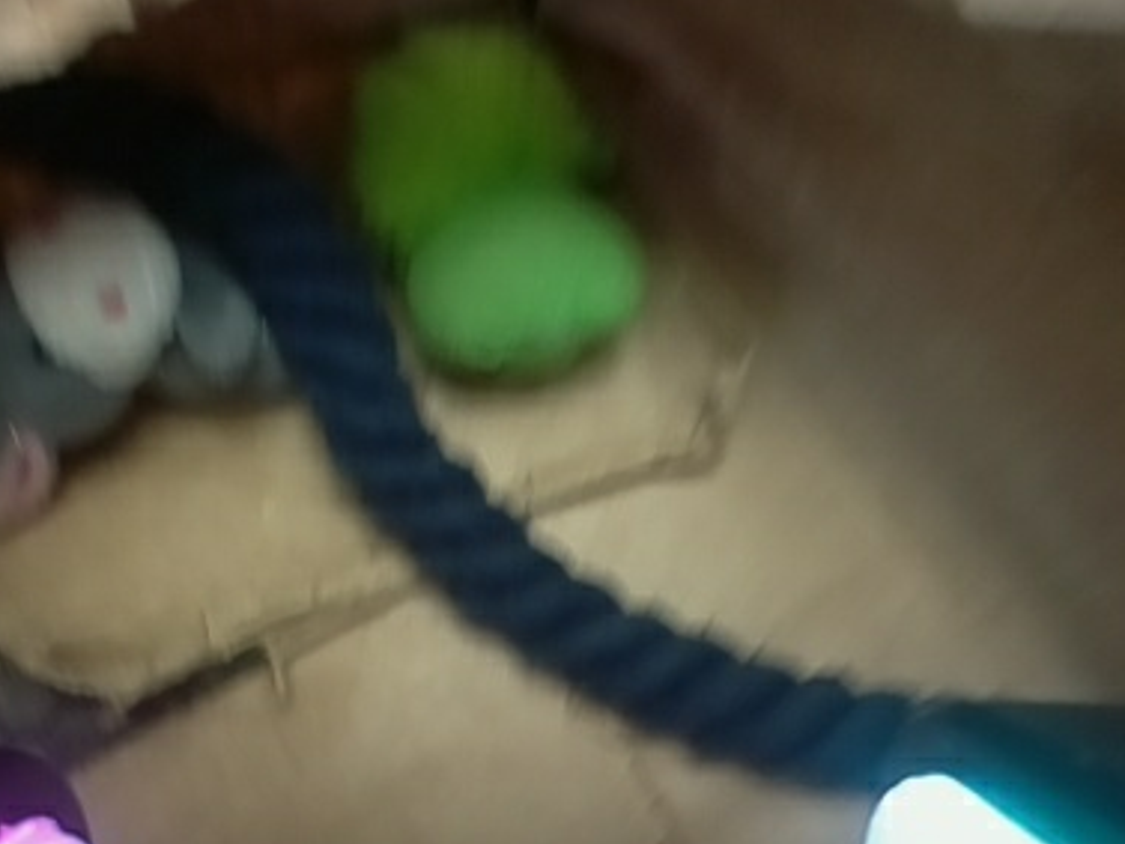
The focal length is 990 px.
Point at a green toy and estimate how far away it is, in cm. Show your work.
Position in the image: (475, 147)
Edges: (385, 249), (601, 149)
Apparent size = √((601 − 385)² + (249 − 149)²) = 238 px
Real size ≈ 4.1 cm
Distance from the camera = focal length × real size ÷ apparent size = 990 × 4.1 ÷ 238 = 17.1 cm
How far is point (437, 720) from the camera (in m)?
0.170
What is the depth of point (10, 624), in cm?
17.7
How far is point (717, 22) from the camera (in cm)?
16.3
